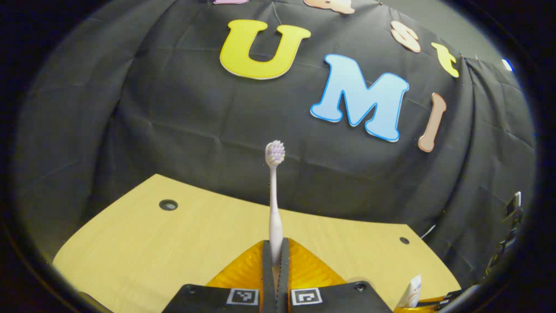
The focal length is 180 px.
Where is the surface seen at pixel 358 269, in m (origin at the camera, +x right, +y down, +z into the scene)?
(0.237, 0.362, 0.367)

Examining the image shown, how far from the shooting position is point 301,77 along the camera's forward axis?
1.956 ft

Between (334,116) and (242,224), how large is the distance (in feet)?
1.775

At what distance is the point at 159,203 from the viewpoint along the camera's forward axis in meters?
0.441

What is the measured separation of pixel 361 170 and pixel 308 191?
255 mm

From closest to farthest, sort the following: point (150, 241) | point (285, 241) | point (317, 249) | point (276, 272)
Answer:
point (276, 272) → point (285, 241) → point (150, 241) → point (317, 249)

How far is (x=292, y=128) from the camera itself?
643mm

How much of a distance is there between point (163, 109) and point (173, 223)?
514 millimetres

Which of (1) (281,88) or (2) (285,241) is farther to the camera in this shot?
(1) (281,88)

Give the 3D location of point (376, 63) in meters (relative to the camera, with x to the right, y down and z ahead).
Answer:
(0.428, -0.462, 0.576)

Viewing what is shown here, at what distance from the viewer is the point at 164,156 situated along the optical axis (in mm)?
655

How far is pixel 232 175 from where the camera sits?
689mm

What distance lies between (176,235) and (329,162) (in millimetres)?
602

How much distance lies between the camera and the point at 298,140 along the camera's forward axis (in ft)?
2.144

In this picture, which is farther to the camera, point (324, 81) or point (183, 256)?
point (324, 81)

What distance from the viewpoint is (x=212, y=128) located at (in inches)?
25.06

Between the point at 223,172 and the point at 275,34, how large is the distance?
2.223 feet

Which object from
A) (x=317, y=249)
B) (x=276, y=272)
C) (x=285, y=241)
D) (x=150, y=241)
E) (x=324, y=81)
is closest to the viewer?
(x=276, y=272)

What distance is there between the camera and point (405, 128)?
0.653 m

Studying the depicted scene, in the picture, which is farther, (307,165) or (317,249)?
(307,165)

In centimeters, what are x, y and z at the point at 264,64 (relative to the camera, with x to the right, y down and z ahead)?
(-4.7, -39.5, 57.8)

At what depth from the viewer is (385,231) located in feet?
1.961

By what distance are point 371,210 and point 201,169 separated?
0.802 metres
